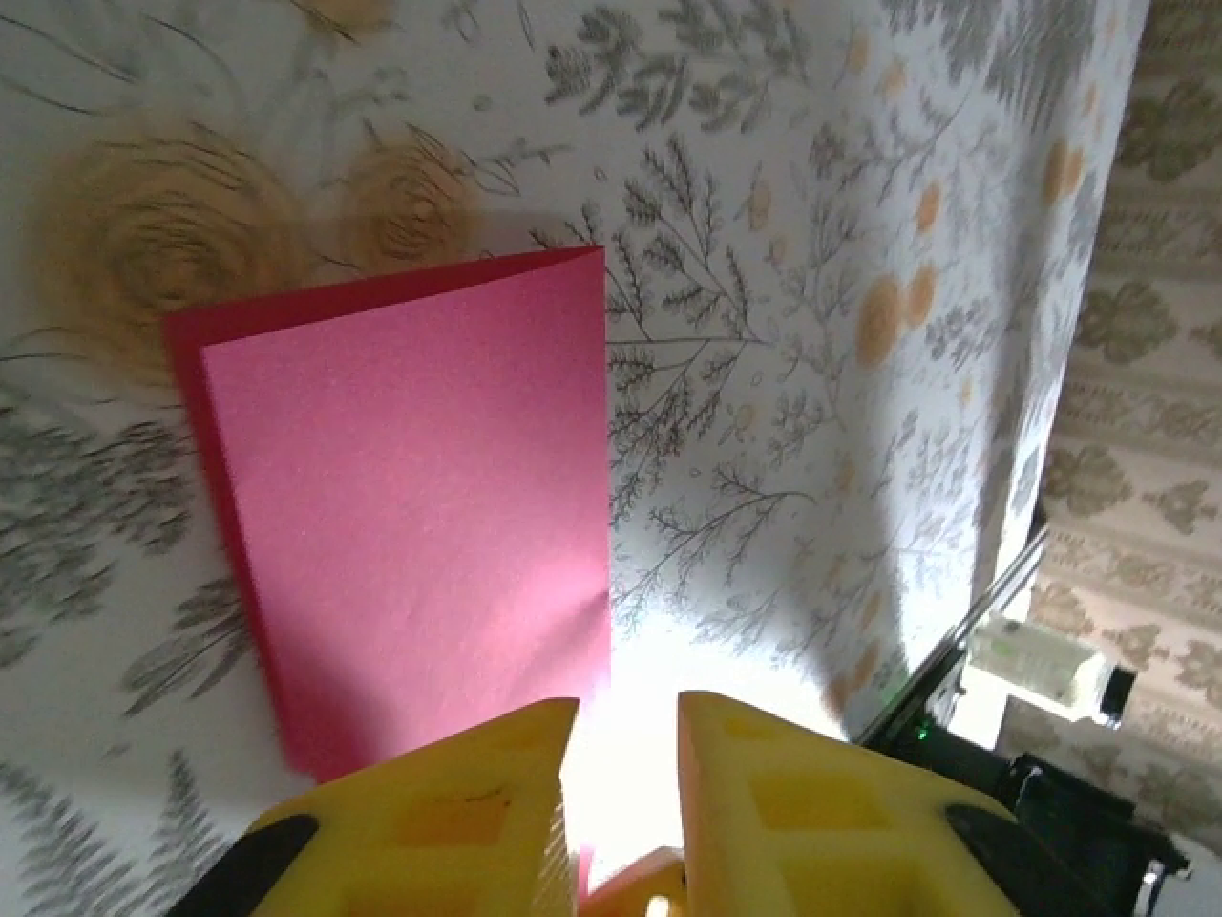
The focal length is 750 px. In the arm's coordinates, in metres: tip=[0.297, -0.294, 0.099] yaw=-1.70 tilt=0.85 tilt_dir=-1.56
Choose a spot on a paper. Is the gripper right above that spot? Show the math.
Paper: pixel (401, 430)
Where the gripper would land: (355, 567)
Gap right in the image ≈ 0.012 m
Gap up in the image ≈ 0.024 m
Image right, in the arm's axes = (cos(yaw), sin(yaw)) = (cos(-1.70), sin(-1.70)) = (-0.129, -0.992)
Image up, in the arm's axes = (-sin(yaw), cos(yaw)) = (0.992, -0.129)
Move = gap right * image right + gap up * image up = 0.012 * (-0.129, -0.992) + 0.024 * (0.992, -0.129) = (0.022, -0.015) m
Goal = tip + move = (0.297, -0.294) + (0.022, -0.015) = (0.319, -0.309) m
Length of the move = sqrt(0.022^2 + (-0.015)^2) = 0.027 m
Lined up (within 0.02 m)? 0.027 >= 0.02, so no
